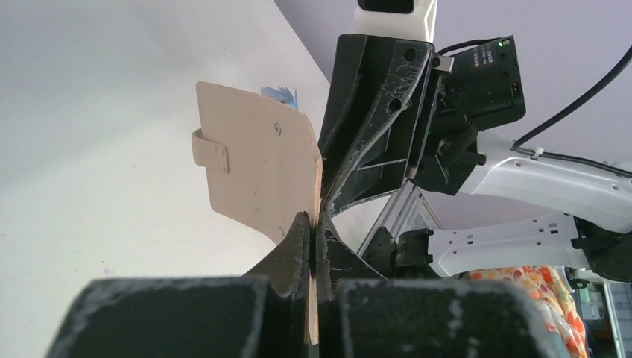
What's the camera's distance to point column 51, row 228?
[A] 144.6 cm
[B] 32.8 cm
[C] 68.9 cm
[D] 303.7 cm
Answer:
B
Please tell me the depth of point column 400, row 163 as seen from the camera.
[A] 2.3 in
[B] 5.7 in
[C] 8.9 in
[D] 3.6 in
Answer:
C
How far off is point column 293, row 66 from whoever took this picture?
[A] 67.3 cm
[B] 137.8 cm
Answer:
A
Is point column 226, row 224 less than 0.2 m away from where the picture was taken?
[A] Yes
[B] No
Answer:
B
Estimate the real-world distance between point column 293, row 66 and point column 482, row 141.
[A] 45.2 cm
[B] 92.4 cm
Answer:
A
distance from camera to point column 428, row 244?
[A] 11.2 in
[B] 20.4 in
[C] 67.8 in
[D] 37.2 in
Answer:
B
